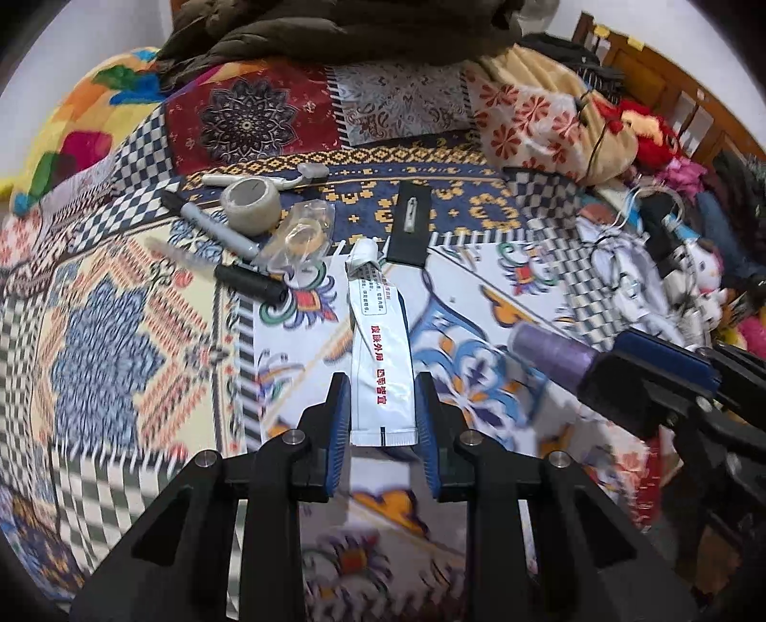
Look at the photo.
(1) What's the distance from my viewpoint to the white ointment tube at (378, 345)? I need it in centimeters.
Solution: 13.0 cm.
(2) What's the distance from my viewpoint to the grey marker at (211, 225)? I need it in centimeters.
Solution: 16.4 cm.
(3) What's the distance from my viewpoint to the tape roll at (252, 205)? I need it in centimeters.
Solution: 15.5 cm.
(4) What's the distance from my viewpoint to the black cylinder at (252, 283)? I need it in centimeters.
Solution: 15.4 cm.
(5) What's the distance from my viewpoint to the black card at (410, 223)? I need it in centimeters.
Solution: 18.8 cm.
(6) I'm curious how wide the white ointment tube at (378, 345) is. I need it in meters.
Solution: 0.025 m.
